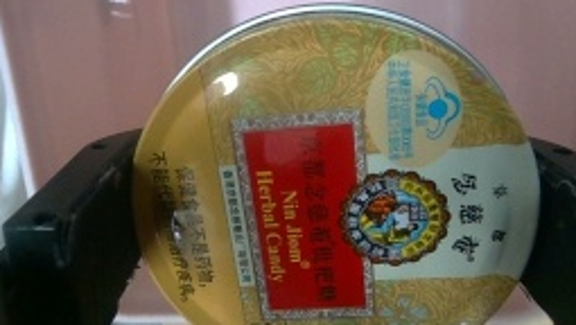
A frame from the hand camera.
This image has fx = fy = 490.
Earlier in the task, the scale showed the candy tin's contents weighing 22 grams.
1. What's the distance between the round gold candy tin at (337, 192) and the point at (175, 5) (centimetres)? Roughly is fine.
Somewhere around 20cm.
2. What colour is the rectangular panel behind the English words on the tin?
Red
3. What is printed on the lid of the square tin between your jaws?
The tin is round, not square, and its lid reads "Nin Jiom Herbal Candy" along with Chinese text.
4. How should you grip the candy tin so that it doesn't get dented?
Firmly but gently, by its sides
5. What's the depth to the point at (260, 86) (centimetres)? Roughly is fine.
Depth: 8cm.
6. Compute the depth of the point at (39, 283) in camera coordinates. Give it in centimetres. Roughly is fine.
Estimated at 7cm.
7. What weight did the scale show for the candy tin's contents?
The scale showed 22 grams.
8. Which is at less depth: the point at (175, 5) or the point at (229, 235)?
The point at (229, 235) is closer.
